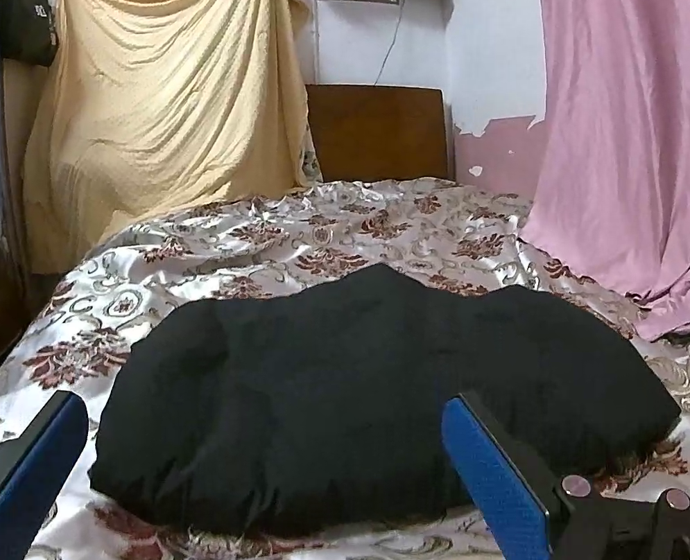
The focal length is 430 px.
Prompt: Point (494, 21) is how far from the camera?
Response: ~61.4 inches

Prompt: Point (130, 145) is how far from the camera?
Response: ~52.5 inches

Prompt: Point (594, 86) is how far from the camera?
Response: ~36.9 inches

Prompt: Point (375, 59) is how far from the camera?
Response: ~77.2 inches

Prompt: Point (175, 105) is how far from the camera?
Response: ~57.5 inches

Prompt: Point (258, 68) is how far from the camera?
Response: ~62.9 inches

